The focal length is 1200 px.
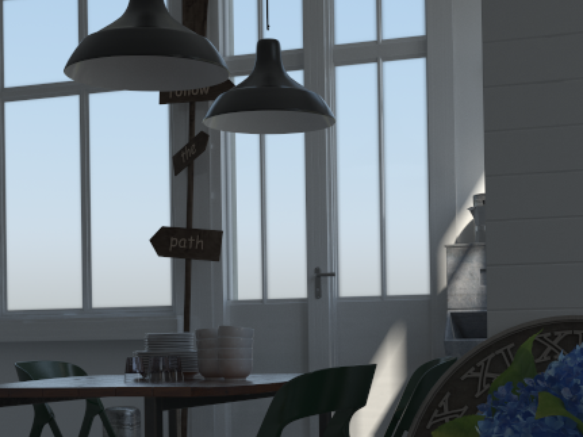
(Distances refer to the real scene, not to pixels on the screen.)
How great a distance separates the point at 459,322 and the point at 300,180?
1501 millimetres

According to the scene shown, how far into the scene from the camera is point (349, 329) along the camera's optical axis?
6658 millimetres

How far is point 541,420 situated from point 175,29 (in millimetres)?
3709

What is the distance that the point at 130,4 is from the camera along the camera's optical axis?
4830 mm

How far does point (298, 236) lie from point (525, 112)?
119 inches

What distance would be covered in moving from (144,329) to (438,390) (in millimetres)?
3309

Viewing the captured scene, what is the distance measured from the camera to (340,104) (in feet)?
22.4

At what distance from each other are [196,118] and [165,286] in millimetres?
1001

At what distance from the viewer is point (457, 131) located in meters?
6.47

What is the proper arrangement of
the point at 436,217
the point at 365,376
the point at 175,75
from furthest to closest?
the point at 436,217 → the point at 175,75 → the point at 365,376

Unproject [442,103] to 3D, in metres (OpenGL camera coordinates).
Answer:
(0.82, 0.62, -6.50)

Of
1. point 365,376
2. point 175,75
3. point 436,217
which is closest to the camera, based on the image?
point 365,376

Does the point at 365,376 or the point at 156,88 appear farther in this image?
the point at 156,88

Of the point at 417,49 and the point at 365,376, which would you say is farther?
the point at 417,49

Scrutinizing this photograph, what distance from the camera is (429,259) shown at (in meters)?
6.53

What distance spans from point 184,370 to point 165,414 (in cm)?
221

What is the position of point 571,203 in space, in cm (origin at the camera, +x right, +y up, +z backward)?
(91, 5, -386)

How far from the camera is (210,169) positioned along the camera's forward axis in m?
7.02

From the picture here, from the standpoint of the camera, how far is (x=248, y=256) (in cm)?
696

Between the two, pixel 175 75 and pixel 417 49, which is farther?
pixel 417 49

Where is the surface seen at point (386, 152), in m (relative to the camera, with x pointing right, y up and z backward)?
(0.53, 0.36, -6.68)

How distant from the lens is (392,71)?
6713mm

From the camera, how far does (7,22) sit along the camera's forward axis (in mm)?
7747
